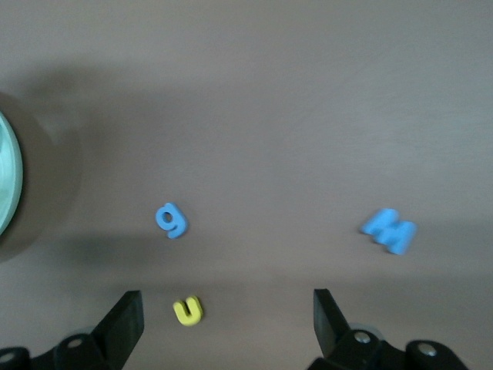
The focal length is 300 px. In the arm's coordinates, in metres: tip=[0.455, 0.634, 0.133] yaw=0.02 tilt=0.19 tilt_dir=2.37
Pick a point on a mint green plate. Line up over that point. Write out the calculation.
Mint green plate: at (11, 159)
Spot straight below the gripper: (253, 249)
Gap right in the image ~ -0.248 m
Gap up in the image ~ 0.091 m
Image right, in the arm's axes = (cos(yaw), sin(yaw)) = (cos(0.02), sin(0.02)) = (1.000, 0.020)
Image up, in the arm's axes = (-sin(yaw), cos(yaw)) = (-0.020, 1.000)
Move = gap right * image right + gap up * image up = -0.248 * (1.000, 0.020) + 0.091 * (-0.020, 1.000) = (-0.250, 0.086) m
Target = tip + move = (0.455, 0.634) + (-0.250, 0.086) = (0.205, 0.720) m
Length of the move = sqrt((-0.250)**2 + 0.086**2) = 0.264 m
Lined up before moving (within 0.02 m)? 0.264 >= 0.02, so no
